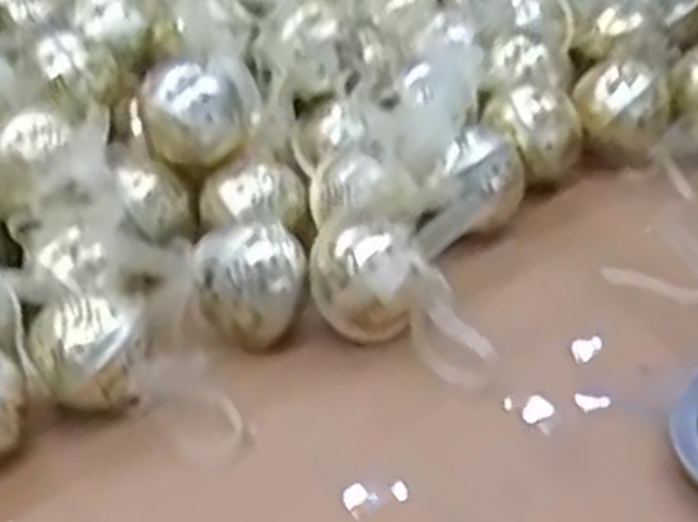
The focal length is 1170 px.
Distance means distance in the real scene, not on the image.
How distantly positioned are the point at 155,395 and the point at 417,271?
0.429ft

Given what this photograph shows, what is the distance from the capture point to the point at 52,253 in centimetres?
54.7

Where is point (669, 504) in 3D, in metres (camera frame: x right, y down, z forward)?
(0.129, 0.098, 0.462)

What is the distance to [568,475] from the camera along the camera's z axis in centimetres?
48.0

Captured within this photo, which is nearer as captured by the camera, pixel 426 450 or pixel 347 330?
pixel 426 450

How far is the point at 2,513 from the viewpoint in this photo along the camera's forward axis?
1.576 feet

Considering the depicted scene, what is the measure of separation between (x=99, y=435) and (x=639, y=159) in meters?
0.345

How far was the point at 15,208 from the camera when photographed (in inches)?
21.98

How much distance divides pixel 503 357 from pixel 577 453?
0.060 metres

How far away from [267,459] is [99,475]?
7.2 centimetres

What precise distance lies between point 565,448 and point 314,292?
136mm

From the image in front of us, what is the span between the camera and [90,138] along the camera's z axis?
55.5 centimetres

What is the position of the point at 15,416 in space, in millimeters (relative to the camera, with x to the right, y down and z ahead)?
(-139, 65, 488)

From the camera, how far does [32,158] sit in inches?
21.97

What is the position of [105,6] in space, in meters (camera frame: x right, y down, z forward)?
(-0.131, -0.135, 0.648)

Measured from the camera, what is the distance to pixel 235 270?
0.532m

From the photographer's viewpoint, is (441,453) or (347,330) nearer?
(441,453)

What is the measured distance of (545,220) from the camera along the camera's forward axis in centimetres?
62.9

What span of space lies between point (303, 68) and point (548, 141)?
135 mm

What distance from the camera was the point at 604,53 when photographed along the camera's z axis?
0.720 m
